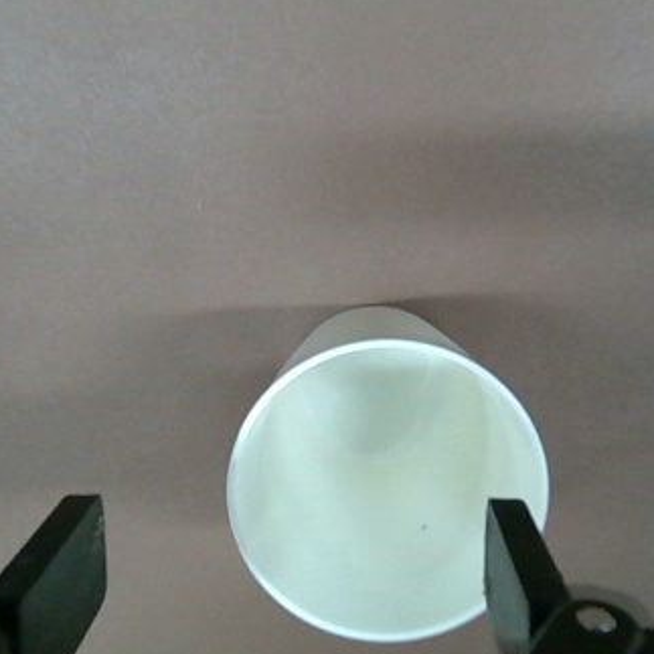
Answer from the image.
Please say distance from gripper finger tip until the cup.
11 centimetres

